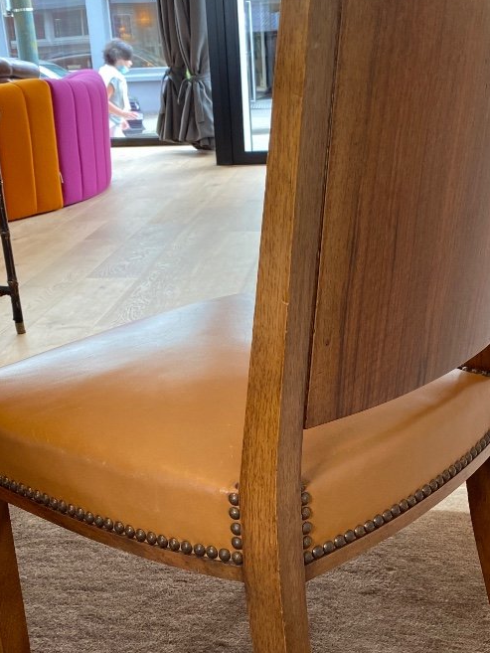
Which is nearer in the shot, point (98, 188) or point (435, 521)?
point (435, 521)

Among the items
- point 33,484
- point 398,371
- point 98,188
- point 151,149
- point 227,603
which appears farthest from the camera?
point 151,149

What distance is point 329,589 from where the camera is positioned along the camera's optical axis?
53.3 inches

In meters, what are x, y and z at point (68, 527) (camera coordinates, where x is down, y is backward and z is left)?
(0.19, -0.84, 0.17)

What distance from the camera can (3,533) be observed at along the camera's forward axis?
1002mm

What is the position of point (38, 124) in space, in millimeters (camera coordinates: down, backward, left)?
(-889, -4168, 918)

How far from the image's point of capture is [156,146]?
657cm

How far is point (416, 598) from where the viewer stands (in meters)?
1.31

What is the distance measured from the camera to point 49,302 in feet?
9.92

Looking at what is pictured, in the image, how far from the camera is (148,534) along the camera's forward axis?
780mm

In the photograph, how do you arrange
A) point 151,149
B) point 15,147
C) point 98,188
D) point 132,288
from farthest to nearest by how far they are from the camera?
1. point 151,149
2. point 98,188
3. point 15,147
4. point 132,288

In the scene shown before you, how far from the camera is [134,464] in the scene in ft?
2.52

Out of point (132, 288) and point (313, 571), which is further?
point (132, 288)

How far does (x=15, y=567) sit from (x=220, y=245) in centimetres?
278

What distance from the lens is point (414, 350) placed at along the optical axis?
2.42 feet

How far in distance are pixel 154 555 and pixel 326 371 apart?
0.25 metres

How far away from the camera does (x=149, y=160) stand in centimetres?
600

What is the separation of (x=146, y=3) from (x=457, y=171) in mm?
6721

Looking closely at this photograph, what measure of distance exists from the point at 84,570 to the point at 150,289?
177 cm

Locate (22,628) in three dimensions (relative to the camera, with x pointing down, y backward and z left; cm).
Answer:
(35, -102, 26)

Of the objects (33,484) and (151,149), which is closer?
(33,484)

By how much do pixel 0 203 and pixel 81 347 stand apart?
1.74 meters

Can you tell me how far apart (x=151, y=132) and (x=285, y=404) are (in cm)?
632
